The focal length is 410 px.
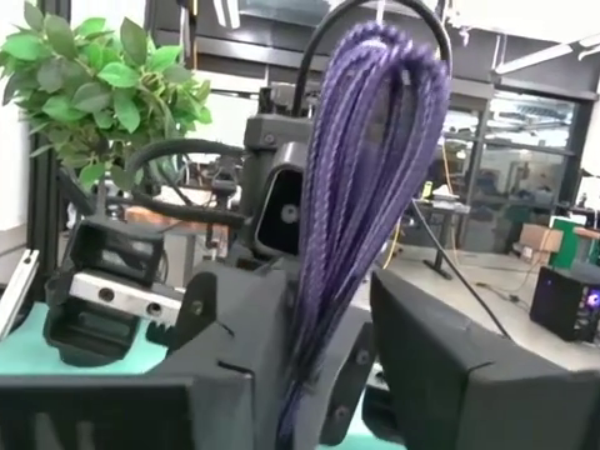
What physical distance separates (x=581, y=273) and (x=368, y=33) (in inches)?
143.96

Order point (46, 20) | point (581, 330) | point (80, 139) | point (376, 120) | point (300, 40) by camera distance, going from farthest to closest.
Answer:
point (300, 40) > point (581, 330) > point (80, 139) > point (46, 20) > point (376, 120)

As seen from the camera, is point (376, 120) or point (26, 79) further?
point (26, 79)

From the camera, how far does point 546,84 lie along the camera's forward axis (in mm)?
4583

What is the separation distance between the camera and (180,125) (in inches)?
19.38

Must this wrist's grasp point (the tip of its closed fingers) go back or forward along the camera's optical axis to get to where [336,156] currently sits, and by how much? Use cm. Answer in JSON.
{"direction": "back", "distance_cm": 1.9}

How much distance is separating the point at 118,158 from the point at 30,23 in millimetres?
154

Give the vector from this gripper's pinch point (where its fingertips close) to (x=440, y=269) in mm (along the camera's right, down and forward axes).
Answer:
(1439, 438, 4067)

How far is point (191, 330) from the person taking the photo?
0.146m

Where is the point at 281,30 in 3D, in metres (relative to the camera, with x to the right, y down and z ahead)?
(-0.172, -1.845, 3.805)

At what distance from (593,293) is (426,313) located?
3469 millimetres

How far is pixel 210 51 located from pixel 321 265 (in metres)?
4.106

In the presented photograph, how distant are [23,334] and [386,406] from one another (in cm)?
54.8

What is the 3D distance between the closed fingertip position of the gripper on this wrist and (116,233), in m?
0.123

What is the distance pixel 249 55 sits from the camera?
149.97 inches

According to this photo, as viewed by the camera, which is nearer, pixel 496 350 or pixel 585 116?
pixel 496 350

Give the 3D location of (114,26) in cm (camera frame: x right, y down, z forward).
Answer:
(-18.9, -20.1, 40.5)

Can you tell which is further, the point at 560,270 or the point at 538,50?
the point at 538,50

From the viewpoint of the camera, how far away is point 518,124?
466.9cm

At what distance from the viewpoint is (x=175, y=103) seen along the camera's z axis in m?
0.475

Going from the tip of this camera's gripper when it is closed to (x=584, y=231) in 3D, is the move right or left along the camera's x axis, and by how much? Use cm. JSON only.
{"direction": "right", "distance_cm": 219.2}

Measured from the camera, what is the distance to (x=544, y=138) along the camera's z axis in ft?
15.471

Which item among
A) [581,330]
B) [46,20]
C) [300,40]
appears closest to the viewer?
[46,20]

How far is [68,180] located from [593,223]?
12.403ft

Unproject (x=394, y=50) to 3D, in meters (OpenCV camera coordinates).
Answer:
(0.020, -0.036, 0.083)

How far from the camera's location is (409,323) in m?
0.080

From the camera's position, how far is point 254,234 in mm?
189
